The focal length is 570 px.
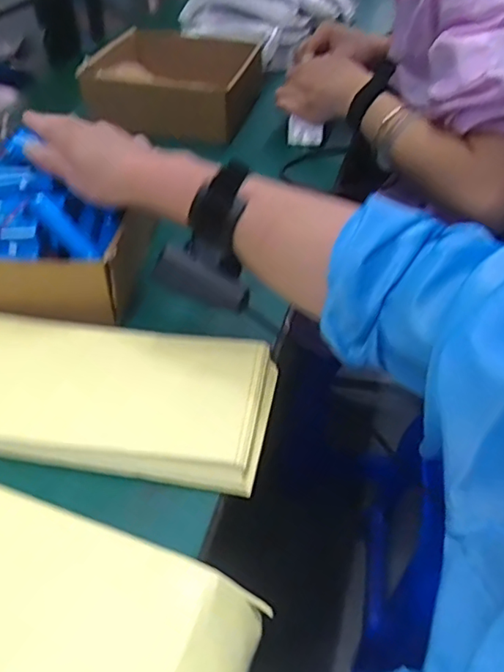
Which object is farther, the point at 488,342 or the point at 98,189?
the point at 98,189

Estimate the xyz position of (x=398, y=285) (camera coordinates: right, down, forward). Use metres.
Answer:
(0.085, -0.029, 0.332)

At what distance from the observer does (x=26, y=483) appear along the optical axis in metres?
0.37

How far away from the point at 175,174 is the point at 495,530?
30.4 cm

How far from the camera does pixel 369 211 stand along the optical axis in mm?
353

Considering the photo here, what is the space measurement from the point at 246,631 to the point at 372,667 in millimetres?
683

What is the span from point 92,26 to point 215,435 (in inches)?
101.08

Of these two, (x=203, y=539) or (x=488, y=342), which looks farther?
(x=203, y=539)

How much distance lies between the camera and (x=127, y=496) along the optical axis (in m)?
0.36

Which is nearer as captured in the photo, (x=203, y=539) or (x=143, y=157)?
(x=203, y=539)

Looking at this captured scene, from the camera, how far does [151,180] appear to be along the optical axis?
0.41 metres

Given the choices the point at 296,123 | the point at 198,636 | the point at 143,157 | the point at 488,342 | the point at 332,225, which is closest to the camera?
the point at 488,342

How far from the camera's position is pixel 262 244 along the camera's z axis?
1.295 ft

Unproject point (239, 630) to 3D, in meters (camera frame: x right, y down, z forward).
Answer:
(-0.007, 0.166, 0.322)

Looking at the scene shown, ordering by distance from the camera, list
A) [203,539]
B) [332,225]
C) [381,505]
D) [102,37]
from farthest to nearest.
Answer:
1. [102,37]
2. [381,505]
3. [332,225]
4. [203,539]

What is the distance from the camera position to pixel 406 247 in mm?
333

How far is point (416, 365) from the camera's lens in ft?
1.07

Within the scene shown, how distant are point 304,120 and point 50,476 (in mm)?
551

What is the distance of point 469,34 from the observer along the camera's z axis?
527 millimetres

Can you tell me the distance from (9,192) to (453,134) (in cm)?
40.6

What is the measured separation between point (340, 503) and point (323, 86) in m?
0.81

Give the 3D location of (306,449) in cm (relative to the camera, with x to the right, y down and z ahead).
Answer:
(11.1, 23.2, 116.5)

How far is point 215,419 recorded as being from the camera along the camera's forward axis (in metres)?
0.40
